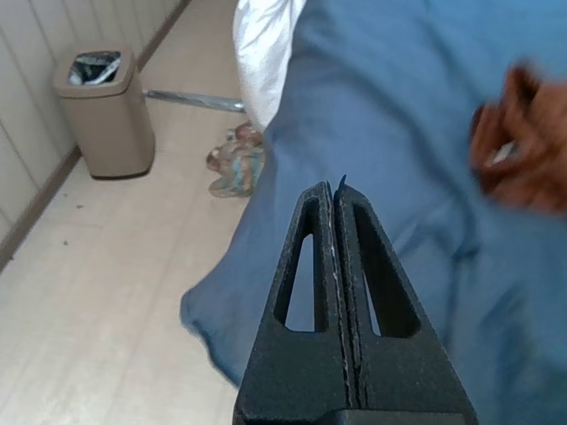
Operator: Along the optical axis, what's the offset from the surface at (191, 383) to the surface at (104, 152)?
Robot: 0.316 metres
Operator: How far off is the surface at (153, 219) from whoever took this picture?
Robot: 1.189 metres
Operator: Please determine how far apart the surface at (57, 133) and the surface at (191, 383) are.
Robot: 0.727 metres
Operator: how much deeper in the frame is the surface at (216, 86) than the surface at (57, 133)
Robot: 0.421 metres
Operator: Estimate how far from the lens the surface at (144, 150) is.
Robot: 1.268 metres
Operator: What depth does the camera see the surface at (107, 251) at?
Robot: 1.126 metres
